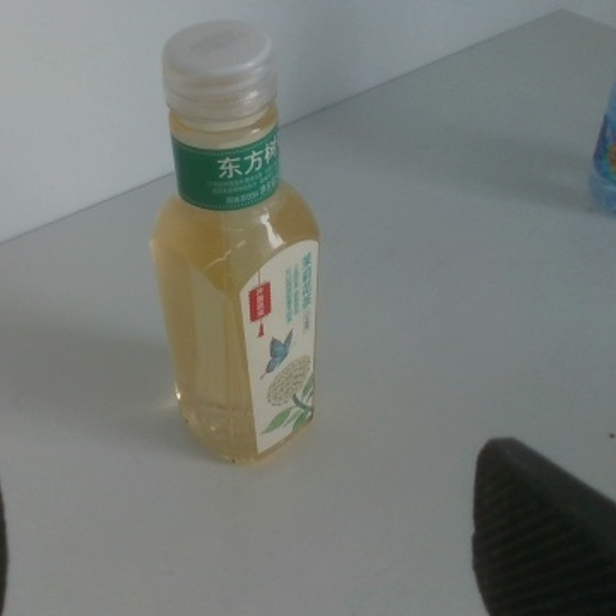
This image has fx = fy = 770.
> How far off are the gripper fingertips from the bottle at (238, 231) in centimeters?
18.2
